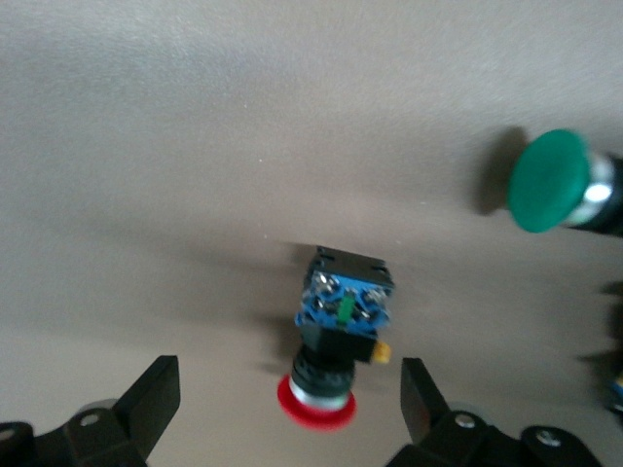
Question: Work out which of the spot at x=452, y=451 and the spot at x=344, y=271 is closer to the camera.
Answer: spot at x=452, y=451

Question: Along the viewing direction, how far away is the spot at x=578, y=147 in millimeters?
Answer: 123

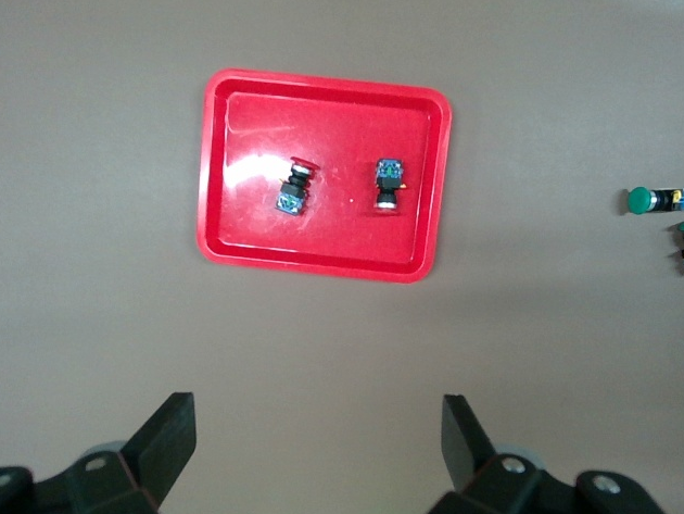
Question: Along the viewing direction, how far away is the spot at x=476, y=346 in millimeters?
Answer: 633

